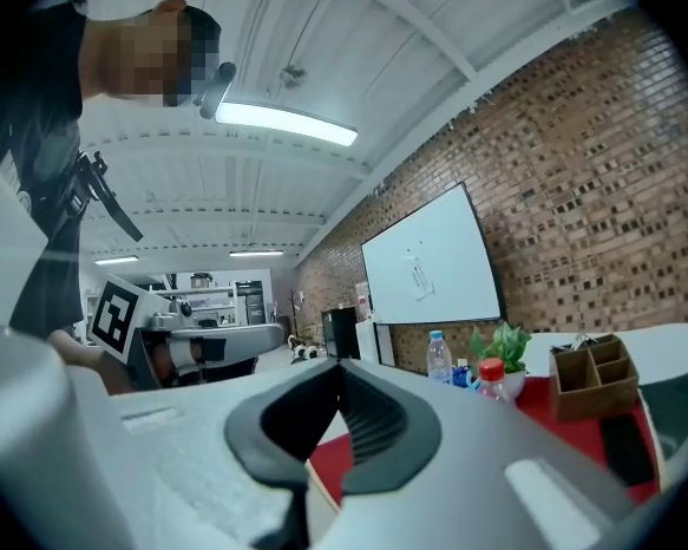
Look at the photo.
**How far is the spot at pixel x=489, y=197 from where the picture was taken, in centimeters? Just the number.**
108.1

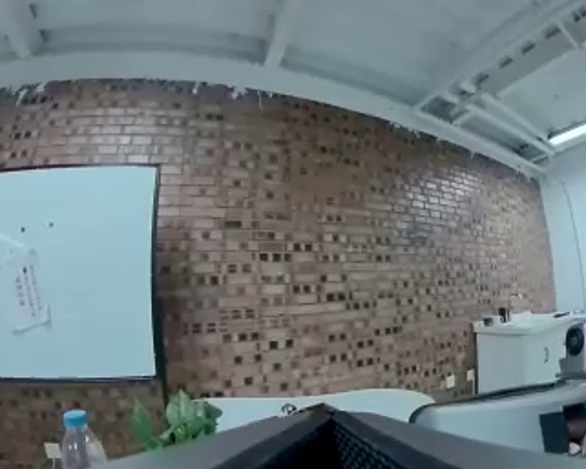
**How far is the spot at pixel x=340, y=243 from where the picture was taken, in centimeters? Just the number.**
173.2

